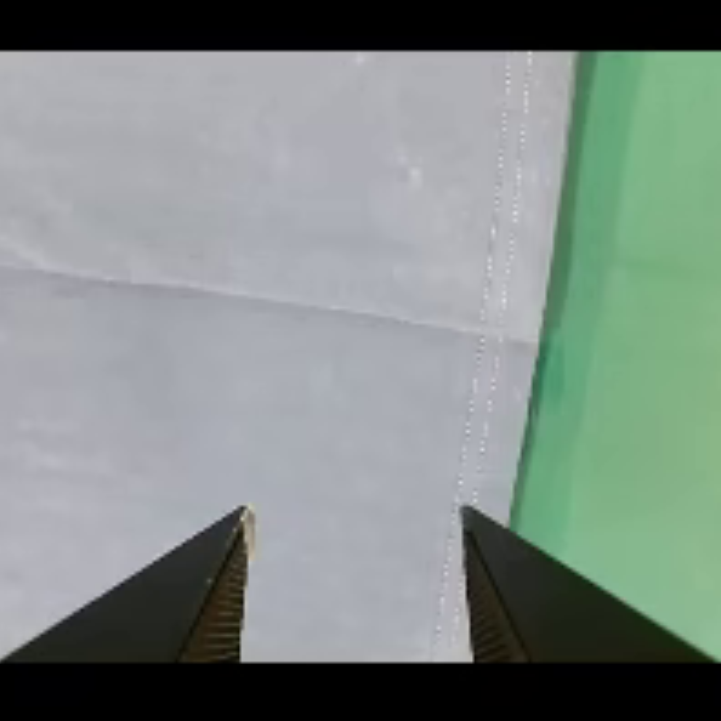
Question: Distance of the surface at <253, 162> from the lens? Use a full sentence.
Answer: The distance between the lens and the surface at <253, 162> is 275 mm.

Question: Report the depth value at the surface at <238, 431>. Use a full sentence.
Answer: The distance from the camera to the surface at <238, 431> is 283 mm.

Question: Range to the surface at <515, 566>? Use a full sentence.
Answer: The z-distance from the camera to the surface at <515, 566> is 134 mm.

Question: If you measured from the camera, how much farther would the surface at <402, 74> be than the surface at <540, 577>? Use a full sentence.
Answer: Along the optical axis, the surface at <402, 74> is offset behind the surface at <540, 577> by 141 mm.

Question: How far into the scene is the surface at <71, 187>, counting from the camera? Use a full sentence.
Answer: Relative to the camera, the surface at <71, 187> sits at a depth of 279 mm.

Question: Compute the depth of the surface at <67, 406> in camera coordinates. Use a full sentence.
Answer: The distance between the camera and the surface at <67, 406> comes out to 289 mm.

